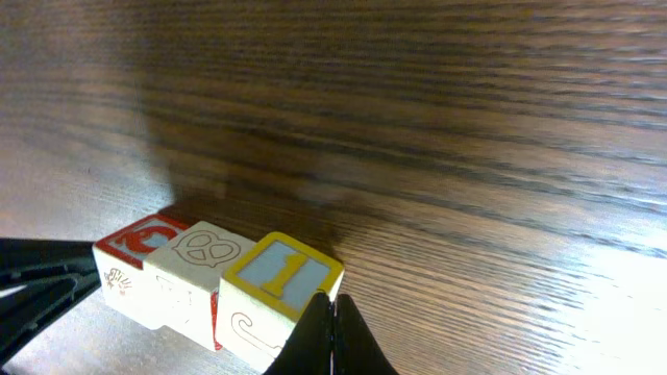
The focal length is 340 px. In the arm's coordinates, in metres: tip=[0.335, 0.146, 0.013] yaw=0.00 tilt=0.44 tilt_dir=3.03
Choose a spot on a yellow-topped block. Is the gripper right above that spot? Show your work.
Yellow-topped block: pixel (278, 273)
Where the gripper would land: (359, 266)
Gap right in the image ≈ -0.019 m
Gap up in the image ≈ 0.003 m
Image right, in the arm's axes = (cos(yaw), sin(yaw)) = (cos(0.00), sin(0.00)) = (1.000, 0.000)
Image up, in the arm's axes = (-sin(yaw), cos(yaw)) = (0.000, 1.000)
Move = gap right * image right + gap up * image up = -0.019 * (1.000, 0.000) + 0.003 * (0.000, 1.000) = (-0.019, 0.003) m
New position = tip + move = (0.335, 0.146) + (-0.019, 0.003) = (0.316, 0.149) m
Distance to move = sqrt((-0.019)^2 + 0.003^2) = 0.019 m
Lined up (within 0.02 m)? 0.019 < 0.02, so yes
